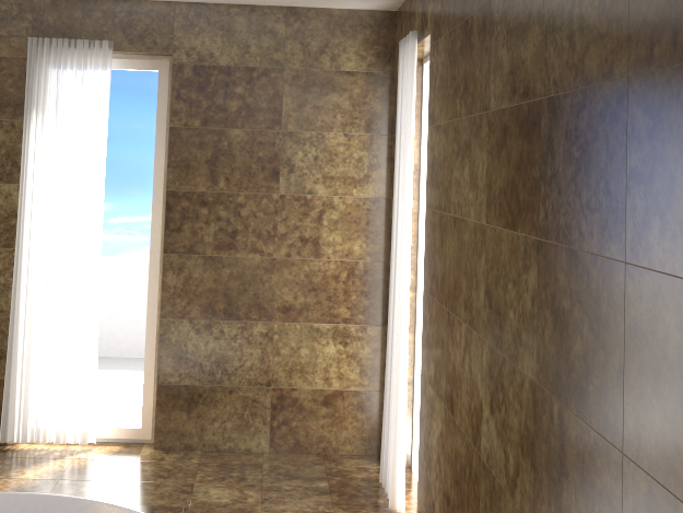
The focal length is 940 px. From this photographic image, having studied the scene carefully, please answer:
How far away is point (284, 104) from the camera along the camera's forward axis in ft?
17.4

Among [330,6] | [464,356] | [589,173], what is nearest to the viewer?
[589,173]

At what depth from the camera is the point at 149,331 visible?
5.46 metres

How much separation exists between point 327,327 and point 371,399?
0.47 meters

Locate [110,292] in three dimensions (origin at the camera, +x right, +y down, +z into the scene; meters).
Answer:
(-1.90, 0.29, 7.88)

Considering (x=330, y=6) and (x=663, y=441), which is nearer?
(x=663, y=441)

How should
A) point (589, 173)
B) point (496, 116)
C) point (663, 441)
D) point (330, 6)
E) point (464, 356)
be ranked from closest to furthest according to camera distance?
point (663, 441), point (589, 173), point (496, 116), point (464, 356), point (330, 6)

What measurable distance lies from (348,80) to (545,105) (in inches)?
119

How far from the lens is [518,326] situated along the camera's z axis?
2.64 meters

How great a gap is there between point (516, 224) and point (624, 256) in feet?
2.64

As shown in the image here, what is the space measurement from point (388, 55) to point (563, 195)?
10.6ft

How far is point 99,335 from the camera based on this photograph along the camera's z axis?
7.91 metres

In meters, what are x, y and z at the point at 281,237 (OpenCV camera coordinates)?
(-0.34, -0.11, 5.36)

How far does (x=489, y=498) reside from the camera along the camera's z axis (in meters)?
2.98

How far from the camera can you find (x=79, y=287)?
5.28 meters

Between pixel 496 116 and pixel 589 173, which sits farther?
pixel 496 116

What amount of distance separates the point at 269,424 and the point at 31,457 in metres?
1.28

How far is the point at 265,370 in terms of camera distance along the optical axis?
17.8ft

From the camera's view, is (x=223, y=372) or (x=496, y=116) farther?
(x=223, y=372)

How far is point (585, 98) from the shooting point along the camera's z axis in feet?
6.81

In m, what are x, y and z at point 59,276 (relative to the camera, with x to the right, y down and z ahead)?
(-1.56, 0.11, 5.26)

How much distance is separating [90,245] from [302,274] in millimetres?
1195

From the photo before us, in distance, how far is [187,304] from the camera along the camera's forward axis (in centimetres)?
536
